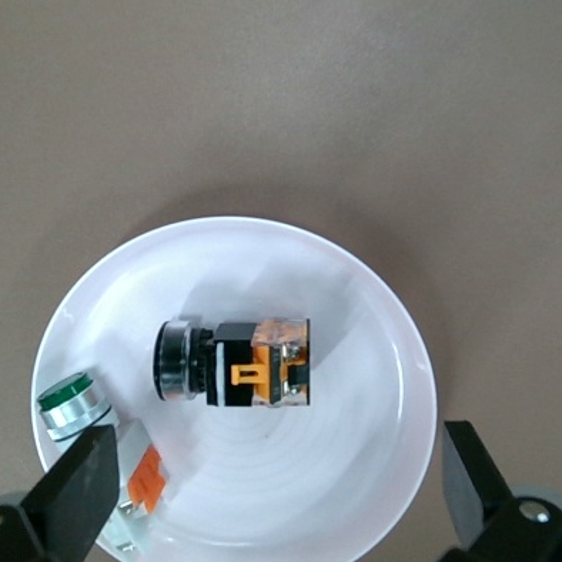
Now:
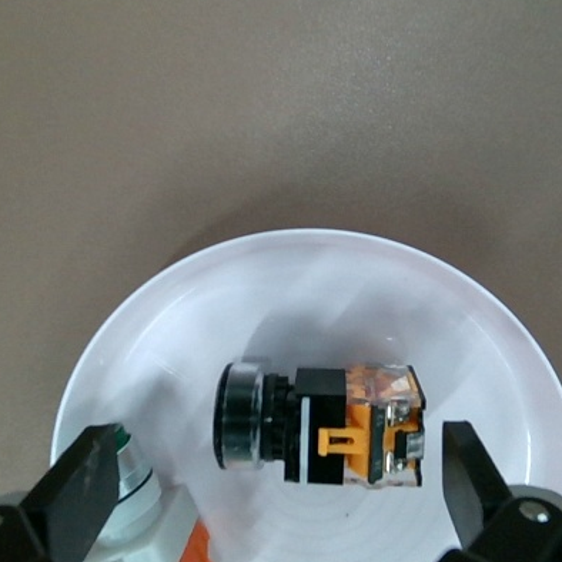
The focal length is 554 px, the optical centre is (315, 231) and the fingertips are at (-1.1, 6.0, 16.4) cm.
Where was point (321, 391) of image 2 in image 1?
[233, 338]
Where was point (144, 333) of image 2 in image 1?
[101, 300]
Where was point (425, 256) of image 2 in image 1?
[315, 237]
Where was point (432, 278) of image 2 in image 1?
[323, 253]
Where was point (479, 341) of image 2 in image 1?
[361, 300]
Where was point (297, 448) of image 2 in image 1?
[214, 380]
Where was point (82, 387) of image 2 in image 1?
[53, 345]
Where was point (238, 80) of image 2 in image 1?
[166, 100]
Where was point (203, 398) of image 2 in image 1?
[148, 349]
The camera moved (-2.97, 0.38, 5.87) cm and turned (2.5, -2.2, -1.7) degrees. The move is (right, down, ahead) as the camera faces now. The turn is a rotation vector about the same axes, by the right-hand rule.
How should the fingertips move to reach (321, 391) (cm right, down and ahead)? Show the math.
Match in image 1: (233, 338)
Lens distortion: small
With the camera's turn undone = (233, 338) rotated by (-2.5, 2.2, 1.7) degrees = (250, 361)
Shift in x = 250 - 321 = -71 px
Pixels from centre = 250 - 315 = -65 px
Depth = (focal length × move right - pixels from centre × move ahead) / shift = (554 × (-2.97) - (-65) × 5.87) / (-71) = (-1645.38 - (-381.55)) / (-71) = -1263.83 / (-71) = 17.8 cm
Right of the camera = (x - centre x) × depth / focal length = (321 - 315) × 17.8 / 554 = 0.2 cm
Down from the camera = (y - centre y) × depth / focal length = (391 - 231) × 17.8 / 554 = 5.1 cm
From the fingertips = (right, down, depth) - fingertips = (0.2, 5.1, 17.8) - (-1.1, 6.0, 16.4) = (1.3, -0.9, 1.4) cm
If I closed now, would that point be between the fingertips? no
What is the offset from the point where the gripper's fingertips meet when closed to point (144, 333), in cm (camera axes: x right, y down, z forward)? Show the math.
Match in image 1: (101, 300)
Lens distortion: small, but there's too little parallax to triangulate reliably
Depth ≈ 20.4 cm
Right of the camera = (x - centre x) × depth / focal length = (144 - 315) × 20.4 / 554 = -6.3 cm
Down from the camera = (y - centre y) × depth / focal length = (333 - 231) × 20.4 / 554 = 3.8 cm
From the fingertips = (right, down, depth) - fingertips = (-6.3, 3.8, 20.4) - (-1.1, 6.0, 16.4) = (-5.2, -2.2, 4.0) cm
If I closed now, would that point be between the fingertips? no
